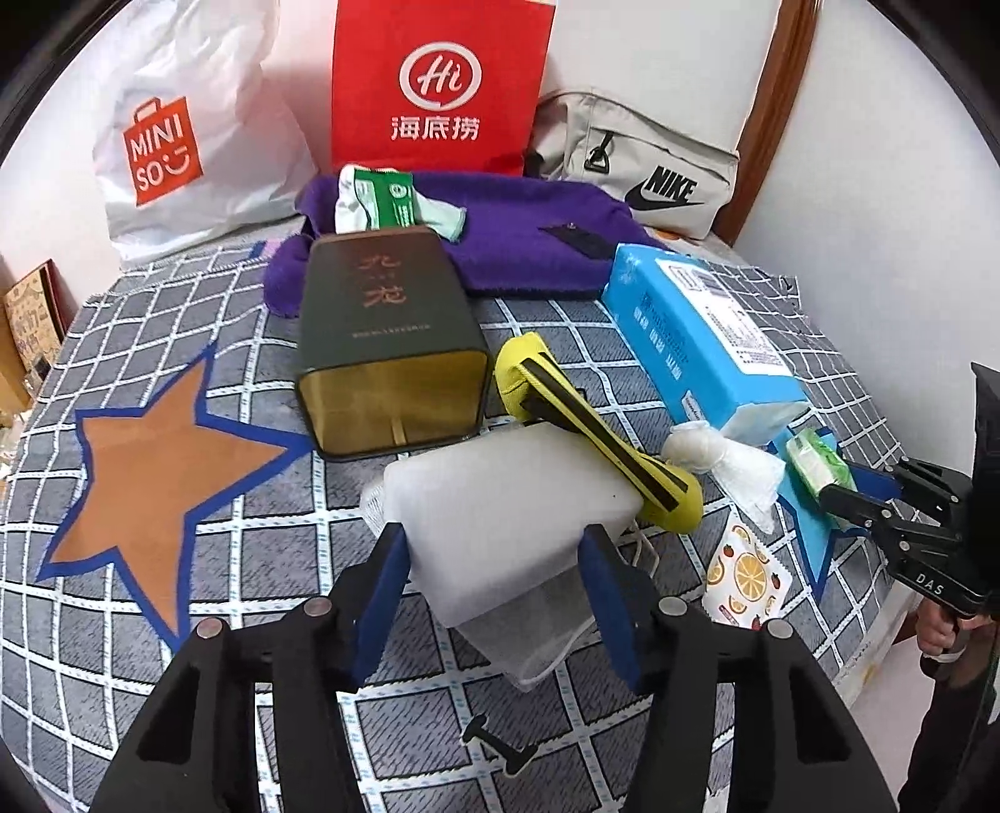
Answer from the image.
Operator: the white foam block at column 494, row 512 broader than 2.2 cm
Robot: yes
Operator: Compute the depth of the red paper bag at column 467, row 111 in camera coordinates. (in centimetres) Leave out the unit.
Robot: 30.5
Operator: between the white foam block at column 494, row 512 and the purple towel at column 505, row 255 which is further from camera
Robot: purple towel
